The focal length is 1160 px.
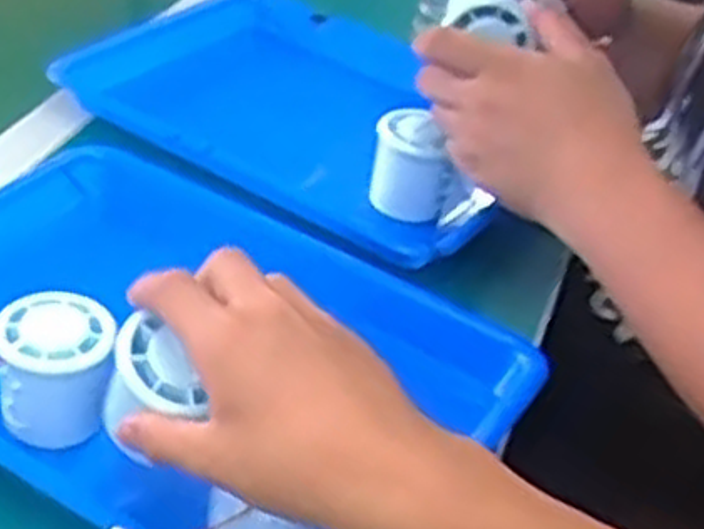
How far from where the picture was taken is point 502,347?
0.646 m

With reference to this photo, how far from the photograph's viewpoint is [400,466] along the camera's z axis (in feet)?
1.350

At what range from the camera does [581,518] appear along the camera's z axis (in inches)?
16.80

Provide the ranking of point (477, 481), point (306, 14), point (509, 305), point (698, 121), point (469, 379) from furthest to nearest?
point (306, 14) > point (509, 305) > point (698, 121) > point (469, 379) > point (477, 481)

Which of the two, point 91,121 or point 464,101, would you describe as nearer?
point 464,101

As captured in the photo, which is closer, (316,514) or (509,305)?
(316,514)

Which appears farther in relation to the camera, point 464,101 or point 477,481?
point 464,101

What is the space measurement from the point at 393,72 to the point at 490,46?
25.1 centimetres

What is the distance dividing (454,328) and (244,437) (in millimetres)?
245

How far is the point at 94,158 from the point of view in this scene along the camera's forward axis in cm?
73.6

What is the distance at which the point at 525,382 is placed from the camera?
25.18 inches

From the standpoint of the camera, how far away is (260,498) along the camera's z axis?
1.417ft

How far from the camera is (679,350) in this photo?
0.593 meters

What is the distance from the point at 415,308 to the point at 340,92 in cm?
32.3

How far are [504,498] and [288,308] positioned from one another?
11.2cm

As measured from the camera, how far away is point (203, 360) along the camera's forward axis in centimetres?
44.7

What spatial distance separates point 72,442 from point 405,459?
21.4 cm

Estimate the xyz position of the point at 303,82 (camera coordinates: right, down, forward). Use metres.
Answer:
(-0.040, -0.148, 0.945)

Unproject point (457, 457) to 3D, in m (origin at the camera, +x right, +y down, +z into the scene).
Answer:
(0.037, 0.069, 0.416)

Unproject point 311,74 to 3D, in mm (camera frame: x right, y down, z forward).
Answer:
(-33, -155, 947)

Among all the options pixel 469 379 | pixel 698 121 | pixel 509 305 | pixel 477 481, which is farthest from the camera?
pixel 509 305

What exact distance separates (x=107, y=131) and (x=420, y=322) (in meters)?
0.301

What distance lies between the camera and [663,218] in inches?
23.63
